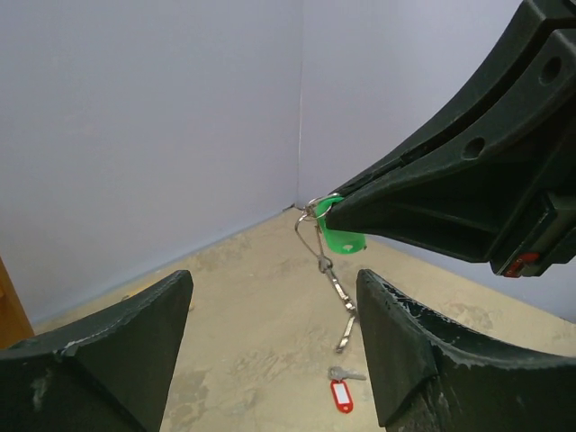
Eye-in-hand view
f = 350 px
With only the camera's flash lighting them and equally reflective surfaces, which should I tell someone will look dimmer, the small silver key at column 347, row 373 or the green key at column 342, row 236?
The small silver key.
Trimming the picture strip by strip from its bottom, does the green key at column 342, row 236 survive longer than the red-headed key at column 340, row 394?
Yes.
